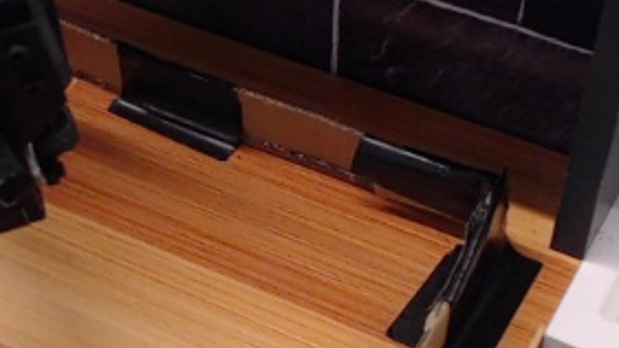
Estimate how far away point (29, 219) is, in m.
0.32
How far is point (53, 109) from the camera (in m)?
0.28
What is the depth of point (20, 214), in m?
0.32
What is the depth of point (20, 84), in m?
0.27
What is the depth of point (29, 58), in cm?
26.3
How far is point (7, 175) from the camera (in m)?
0.30
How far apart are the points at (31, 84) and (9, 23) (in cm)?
1.7
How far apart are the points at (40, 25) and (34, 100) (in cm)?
2.0
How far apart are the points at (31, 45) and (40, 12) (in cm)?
0.7
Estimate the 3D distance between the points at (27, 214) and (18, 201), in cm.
0.7
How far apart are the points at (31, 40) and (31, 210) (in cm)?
6.8
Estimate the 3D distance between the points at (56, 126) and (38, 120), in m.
0.005
